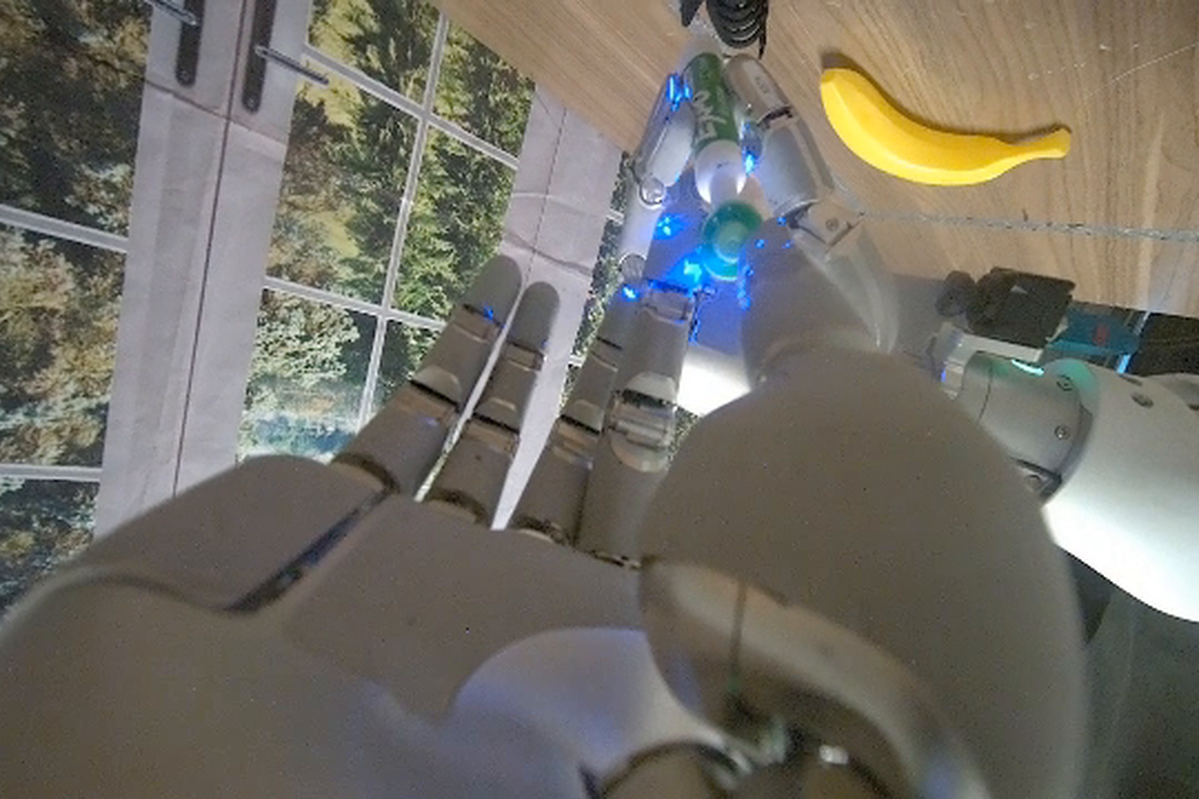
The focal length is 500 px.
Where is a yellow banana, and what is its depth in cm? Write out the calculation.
Position in the image: (942, 147)
Opposite edges: (823, 103), (1020, 165)
Size in the image = √((1020 - 823)² + (165 - 103)²) = 207 px
Actual size ≈ 15.1 cm
Distance = focal length × actual size / size in the image = 500 × 15.1 / 207 = 36.5 cm
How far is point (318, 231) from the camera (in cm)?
49.8
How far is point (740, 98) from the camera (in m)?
0.18
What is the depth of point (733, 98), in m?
0.19
